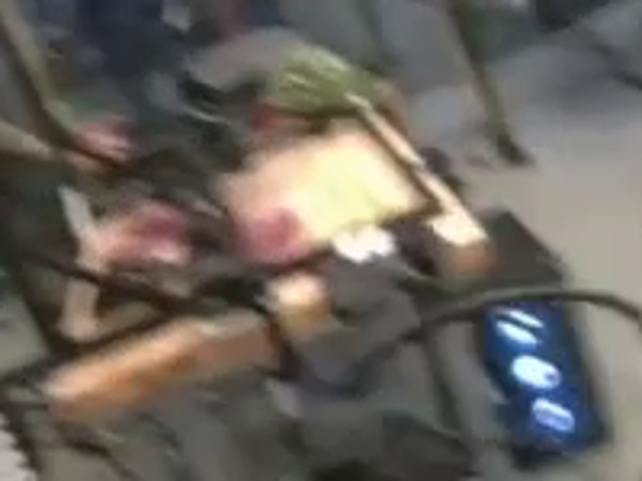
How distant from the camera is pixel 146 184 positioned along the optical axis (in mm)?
2397

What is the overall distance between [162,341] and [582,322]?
1.060 metres

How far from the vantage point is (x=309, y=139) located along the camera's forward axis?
8.611ft

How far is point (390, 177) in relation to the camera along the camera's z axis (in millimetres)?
2126

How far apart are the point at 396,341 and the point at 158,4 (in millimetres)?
3910

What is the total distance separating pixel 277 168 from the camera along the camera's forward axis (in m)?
2.520

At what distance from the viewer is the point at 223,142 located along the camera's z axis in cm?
239.2

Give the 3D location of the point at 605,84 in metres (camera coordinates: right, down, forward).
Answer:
(1.204, -0.659, 4.862)

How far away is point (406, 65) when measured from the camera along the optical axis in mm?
4830

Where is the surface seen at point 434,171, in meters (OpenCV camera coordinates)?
(0.205, -0.125, 2.055)

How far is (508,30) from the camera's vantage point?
5022 mm

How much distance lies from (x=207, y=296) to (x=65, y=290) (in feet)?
1.184

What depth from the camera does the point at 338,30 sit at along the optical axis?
4745mm

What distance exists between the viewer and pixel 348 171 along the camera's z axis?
2.285 metres

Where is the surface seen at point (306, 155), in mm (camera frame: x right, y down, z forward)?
(-45, -195, 2514)
